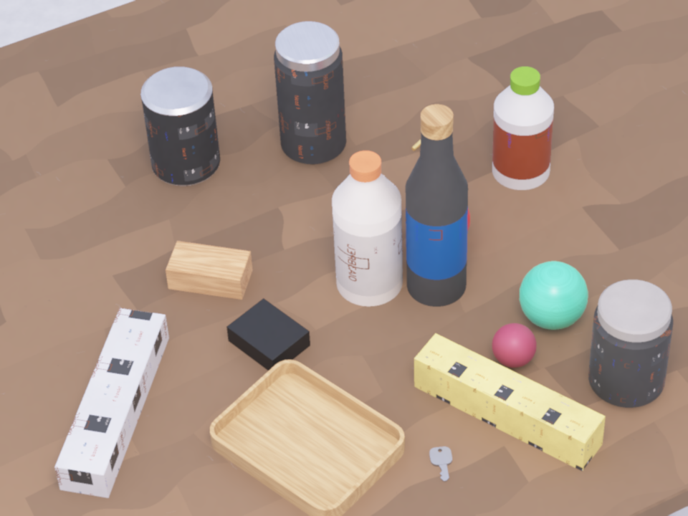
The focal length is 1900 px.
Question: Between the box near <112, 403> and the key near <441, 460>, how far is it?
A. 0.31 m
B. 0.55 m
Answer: A

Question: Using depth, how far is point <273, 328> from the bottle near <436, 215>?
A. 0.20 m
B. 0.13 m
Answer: A

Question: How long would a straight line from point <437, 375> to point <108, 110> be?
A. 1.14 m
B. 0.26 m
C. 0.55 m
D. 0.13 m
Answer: C

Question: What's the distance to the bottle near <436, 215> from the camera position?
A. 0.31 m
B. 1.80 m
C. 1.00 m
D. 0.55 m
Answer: B

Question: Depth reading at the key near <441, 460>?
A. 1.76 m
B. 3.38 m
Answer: A

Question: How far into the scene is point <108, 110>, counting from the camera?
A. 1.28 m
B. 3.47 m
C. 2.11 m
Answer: C

